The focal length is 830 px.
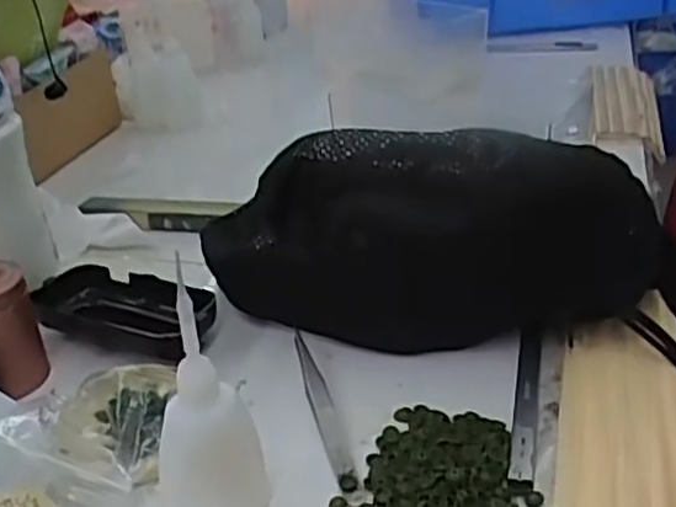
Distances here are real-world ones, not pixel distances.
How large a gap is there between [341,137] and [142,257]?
180 millimetres

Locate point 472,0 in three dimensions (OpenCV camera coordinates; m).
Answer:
(0.148, -0.279, 0.915)

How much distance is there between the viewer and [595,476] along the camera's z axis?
358 millimetres

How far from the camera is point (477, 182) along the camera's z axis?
43.7cm

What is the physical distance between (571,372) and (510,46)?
0.650 m

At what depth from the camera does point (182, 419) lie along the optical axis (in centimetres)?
32.7

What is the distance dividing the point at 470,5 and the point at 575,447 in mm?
642

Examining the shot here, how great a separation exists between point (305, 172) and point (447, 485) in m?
0.211

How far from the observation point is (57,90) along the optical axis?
0.667 meters

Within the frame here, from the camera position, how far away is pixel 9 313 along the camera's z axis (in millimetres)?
430

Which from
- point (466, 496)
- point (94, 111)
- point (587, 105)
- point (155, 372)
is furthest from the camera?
point (94, 111)

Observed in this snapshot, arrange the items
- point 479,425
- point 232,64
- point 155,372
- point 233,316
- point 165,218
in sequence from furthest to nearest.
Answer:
point 232,64 → point 165,218 → point 233,316 → point 155,372 → point 479,425

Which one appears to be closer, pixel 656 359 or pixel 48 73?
pixel 656 359

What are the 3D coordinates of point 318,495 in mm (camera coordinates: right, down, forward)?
(-9, 108, 369)

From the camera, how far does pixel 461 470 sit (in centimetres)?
36.3

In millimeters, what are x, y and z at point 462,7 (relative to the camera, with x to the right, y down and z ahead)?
(136, -268, 905)

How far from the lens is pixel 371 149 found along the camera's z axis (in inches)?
19.42

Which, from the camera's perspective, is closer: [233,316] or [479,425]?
[479,425]

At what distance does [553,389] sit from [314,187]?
0.172 meters

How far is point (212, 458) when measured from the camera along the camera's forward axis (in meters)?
0.336

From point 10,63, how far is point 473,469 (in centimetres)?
47.7

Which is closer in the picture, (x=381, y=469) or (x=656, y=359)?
(x=381, y=469)

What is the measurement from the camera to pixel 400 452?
382 millimetres
